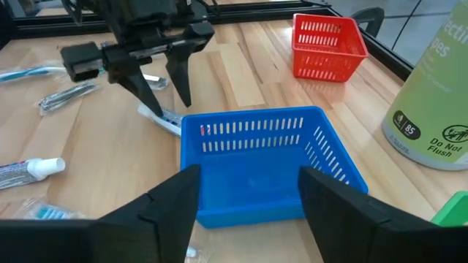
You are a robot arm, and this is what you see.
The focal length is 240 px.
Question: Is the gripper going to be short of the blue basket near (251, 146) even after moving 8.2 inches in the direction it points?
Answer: No

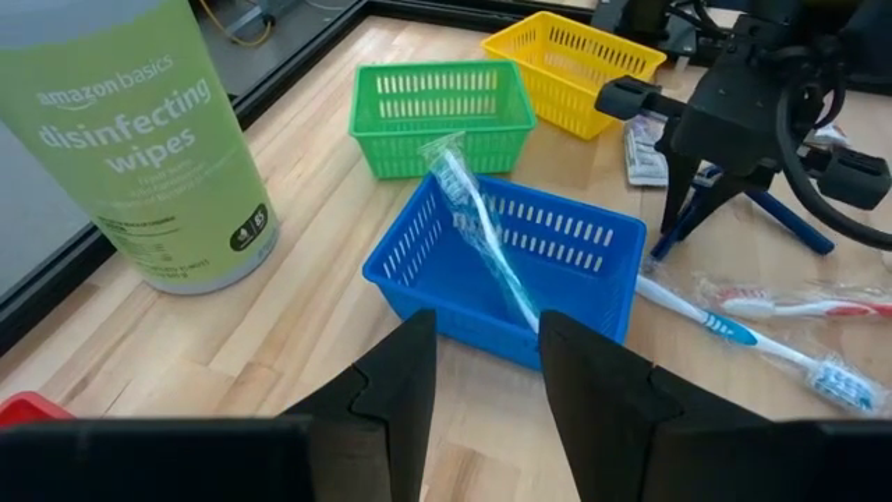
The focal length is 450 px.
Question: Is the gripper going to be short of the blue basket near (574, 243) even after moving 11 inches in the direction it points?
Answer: No

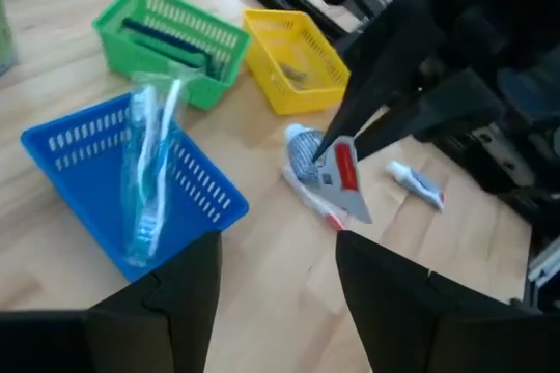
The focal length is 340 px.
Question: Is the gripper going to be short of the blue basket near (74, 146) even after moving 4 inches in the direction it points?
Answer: Yes

